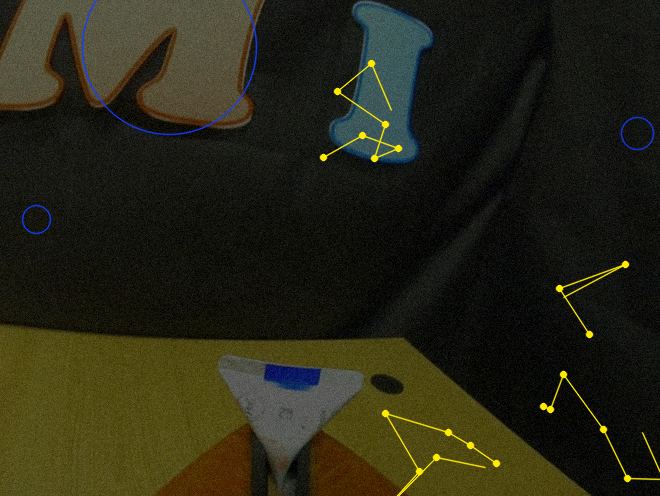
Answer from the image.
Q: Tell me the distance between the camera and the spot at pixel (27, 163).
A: 14.3 inches.
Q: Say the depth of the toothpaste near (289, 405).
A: 4.9 inches.
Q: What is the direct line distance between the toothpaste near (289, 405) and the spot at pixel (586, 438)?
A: 30.0 inches.
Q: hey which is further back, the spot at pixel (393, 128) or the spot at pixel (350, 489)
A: The spot at pixel (393, 128).
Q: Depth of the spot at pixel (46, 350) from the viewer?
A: 14.8 inches.
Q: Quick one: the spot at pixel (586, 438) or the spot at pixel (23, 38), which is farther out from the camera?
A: The spot at pixel (586, 438).
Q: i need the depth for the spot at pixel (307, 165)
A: 20.7 inches.
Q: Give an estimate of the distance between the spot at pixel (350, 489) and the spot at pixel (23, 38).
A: 21.6 inches.
